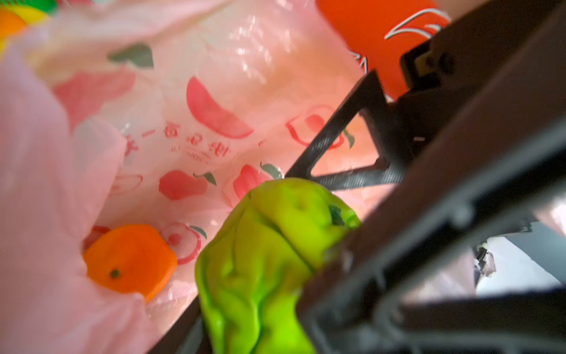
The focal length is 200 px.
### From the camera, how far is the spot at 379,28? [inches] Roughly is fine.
Estimated at 19in.

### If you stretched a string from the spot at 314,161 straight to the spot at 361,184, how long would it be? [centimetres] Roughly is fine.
Somewhere around 4cm.

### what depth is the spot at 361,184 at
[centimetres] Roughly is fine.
I'd say 13cm.

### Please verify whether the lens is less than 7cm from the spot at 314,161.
No

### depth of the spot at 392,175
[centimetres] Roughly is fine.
13cm from the camera.

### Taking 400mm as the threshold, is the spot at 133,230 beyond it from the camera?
No

